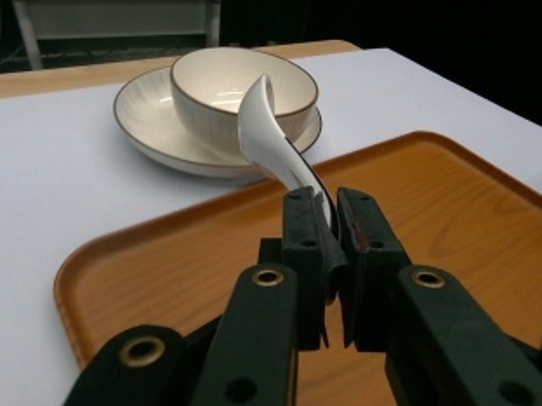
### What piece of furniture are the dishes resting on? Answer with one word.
Table

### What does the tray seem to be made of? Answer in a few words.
Wood or wood veneer

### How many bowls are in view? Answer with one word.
One

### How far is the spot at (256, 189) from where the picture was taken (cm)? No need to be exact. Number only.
29

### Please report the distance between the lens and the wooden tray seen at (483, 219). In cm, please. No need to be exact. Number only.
32

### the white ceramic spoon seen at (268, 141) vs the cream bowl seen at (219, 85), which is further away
cream bowl

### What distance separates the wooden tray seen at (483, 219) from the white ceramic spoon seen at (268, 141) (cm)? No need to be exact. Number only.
25

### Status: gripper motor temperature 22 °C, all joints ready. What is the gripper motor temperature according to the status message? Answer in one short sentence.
The gripper motor temperature is 22 °C.

